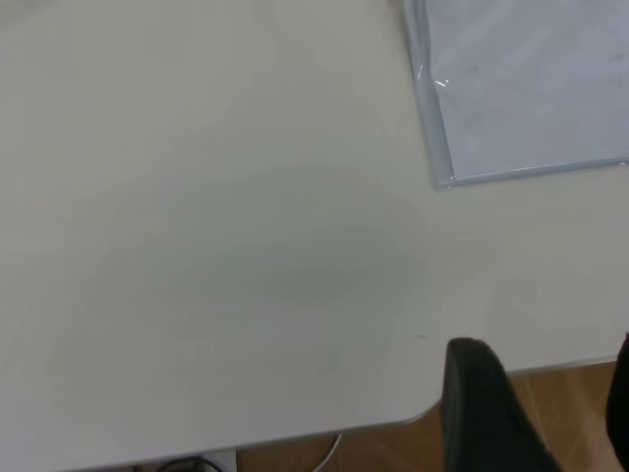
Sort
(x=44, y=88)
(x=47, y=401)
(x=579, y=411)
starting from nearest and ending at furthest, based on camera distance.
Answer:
(x=47, y=401), (x=44, y=88), (x=579, y=411)

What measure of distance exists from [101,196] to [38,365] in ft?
0.513

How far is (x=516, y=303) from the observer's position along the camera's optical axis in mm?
496

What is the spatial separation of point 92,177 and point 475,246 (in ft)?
1.148

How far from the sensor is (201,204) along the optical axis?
54.3cm

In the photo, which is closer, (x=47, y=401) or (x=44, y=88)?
(x=47, y=401)

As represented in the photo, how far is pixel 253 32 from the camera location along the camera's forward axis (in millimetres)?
629

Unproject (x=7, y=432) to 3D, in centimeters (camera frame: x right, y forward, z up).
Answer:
(-23.7, 46.0, -14.3)

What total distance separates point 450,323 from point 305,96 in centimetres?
26.2

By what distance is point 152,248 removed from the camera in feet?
1.721

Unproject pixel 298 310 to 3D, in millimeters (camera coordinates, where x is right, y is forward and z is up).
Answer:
(-19, 497, -56)

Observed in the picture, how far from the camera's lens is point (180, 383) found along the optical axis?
0.473 metres

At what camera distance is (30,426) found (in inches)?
18.16

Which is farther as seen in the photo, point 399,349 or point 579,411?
point 579,411

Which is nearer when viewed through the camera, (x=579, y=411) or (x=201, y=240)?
(x=201, y=240)

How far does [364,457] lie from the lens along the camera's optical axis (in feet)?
4.508

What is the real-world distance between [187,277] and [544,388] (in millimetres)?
1129

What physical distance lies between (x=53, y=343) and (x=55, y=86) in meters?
0.268

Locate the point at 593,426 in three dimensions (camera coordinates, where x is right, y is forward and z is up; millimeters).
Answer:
(610, 1365, -412)

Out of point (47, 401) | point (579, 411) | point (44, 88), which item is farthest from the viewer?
point (579, 411)

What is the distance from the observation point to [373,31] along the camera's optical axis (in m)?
0.625

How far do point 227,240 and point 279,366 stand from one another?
0.400ft

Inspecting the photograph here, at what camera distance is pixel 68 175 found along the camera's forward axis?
1.832 feet
